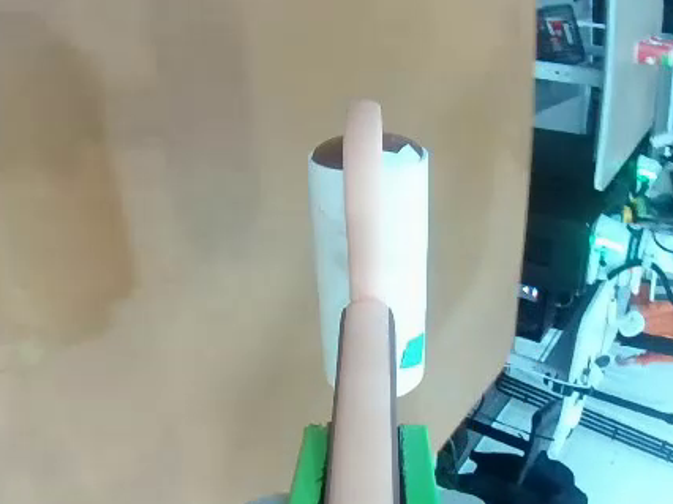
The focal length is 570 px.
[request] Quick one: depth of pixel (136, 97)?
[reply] 23.3 centimetres
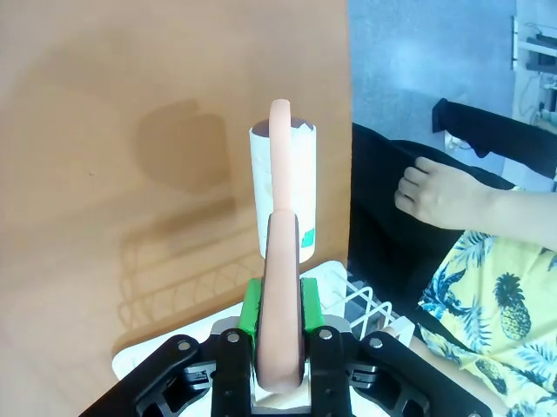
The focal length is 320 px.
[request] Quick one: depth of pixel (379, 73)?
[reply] 134.3 centimetres
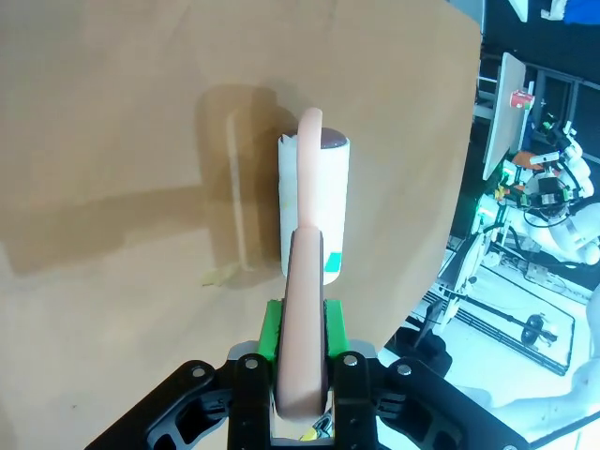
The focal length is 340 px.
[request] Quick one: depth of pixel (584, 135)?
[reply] 300.3 centimetres
